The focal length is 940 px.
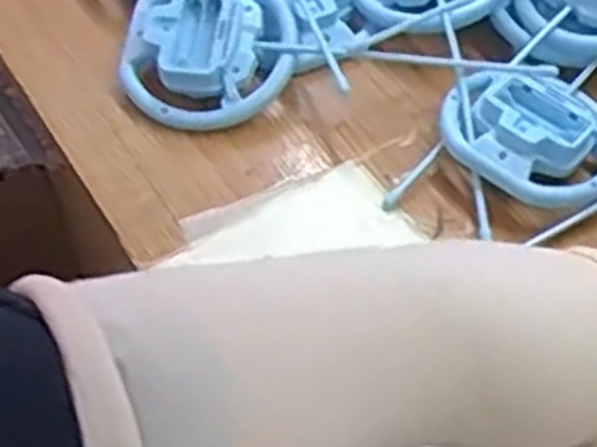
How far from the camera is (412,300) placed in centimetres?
29.4

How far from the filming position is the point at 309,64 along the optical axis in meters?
0.590

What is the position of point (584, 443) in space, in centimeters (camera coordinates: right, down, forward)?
(9.9, 7.6, 31.9)

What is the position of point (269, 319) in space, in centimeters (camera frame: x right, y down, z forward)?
(-0.8, 2.7, 27.2)

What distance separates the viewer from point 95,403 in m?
0.226

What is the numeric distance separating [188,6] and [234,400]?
37.5 centimetres

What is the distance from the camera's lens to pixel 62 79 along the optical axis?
0.607m

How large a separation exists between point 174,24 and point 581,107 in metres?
0.249

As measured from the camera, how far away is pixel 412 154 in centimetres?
56.2

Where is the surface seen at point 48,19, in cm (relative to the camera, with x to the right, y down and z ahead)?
(-15.8, -13.1, 61.4)

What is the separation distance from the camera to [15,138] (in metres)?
1.807

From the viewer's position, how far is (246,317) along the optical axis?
26.8 centimetres

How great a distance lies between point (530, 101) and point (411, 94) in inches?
3.22

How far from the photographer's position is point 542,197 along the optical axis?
0.510 m

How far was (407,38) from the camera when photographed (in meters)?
0.583

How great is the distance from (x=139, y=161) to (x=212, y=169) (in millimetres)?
41
